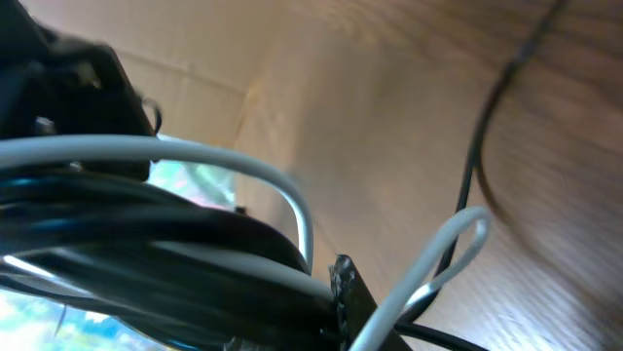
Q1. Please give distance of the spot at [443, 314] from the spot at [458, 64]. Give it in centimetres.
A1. 16 cm.

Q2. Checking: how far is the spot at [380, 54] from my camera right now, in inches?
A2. 12 in.

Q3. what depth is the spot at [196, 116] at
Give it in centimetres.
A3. 91 cm.

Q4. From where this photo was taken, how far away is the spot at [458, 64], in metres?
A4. 0.21 m.

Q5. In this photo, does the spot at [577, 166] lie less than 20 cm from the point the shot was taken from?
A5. Yes.

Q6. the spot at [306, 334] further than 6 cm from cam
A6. Yes.

